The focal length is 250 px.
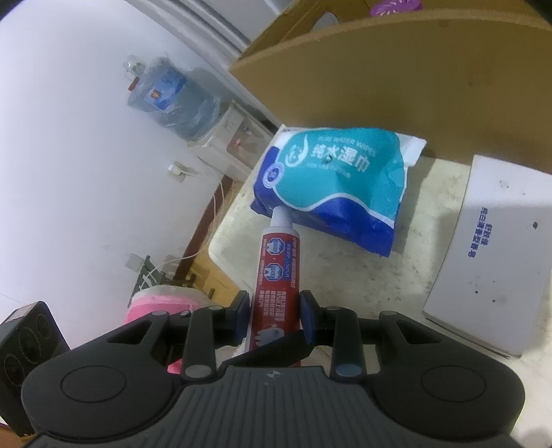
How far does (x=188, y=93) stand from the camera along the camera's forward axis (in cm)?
82.2

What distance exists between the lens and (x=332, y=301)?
170mm

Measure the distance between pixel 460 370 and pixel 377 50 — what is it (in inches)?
5.73

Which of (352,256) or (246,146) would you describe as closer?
(352,256)

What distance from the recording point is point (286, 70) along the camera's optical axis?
0.165 m

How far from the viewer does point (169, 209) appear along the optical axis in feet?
3.906

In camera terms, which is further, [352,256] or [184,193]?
[184,193]

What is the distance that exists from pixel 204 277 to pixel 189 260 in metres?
0.160

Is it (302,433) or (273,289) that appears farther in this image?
(273,289)

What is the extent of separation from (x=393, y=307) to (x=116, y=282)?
4.407 feet

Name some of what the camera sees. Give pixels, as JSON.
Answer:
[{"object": "water dispenser", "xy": [179, 100]}, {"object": "flat white box", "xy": [493, 255]}]

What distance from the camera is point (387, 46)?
0.094 meters

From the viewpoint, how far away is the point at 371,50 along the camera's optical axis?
105 mm

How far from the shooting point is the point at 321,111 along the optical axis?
19.8 cm

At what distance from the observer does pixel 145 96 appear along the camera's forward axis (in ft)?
2.398

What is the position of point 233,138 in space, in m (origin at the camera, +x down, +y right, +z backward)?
(-0.414, -0.209, -1.051)

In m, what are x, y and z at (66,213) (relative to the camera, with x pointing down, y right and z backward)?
(-0.083, -0.969, -0.829)
